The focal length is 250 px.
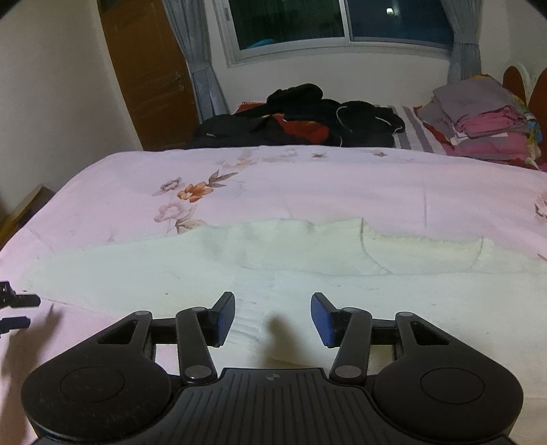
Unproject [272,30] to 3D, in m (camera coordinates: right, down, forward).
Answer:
(-0.004, -1.476, 1.390)

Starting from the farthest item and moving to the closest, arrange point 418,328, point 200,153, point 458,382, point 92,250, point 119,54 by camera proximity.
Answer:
point 119,54
point 200,153
point 92,250
point 418,328
point 458,382

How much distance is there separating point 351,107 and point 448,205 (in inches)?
36.04

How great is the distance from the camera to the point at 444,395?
0.041 metres

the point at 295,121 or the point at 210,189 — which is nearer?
the point at 210,189

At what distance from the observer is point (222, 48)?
4.925 ft

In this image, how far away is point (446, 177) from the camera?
1.000 feet

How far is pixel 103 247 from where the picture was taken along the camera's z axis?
12.86 inches

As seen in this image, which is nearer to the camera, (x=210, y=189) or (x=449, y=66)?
(x=210, y=189)

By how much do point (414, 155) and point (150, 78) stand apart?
2.288 meters

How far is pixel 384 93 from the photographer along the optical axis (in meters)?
1.431

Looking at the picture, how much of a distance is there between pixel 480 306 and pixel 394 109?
162.8 cm

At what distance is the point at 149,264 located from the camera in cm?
28.6

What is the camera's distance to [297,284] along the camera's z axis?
0.753ft

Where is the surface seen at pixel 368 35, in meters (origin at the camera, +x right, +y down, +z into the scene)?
(0.638, -1.350, 1.233)

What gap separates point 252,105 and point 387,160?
126.3cm

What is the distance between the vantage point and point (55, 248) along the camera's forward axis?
1.143 feet

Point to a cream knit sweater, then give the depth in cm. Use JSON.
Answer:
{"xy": [307, 274], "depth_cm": 23.6}
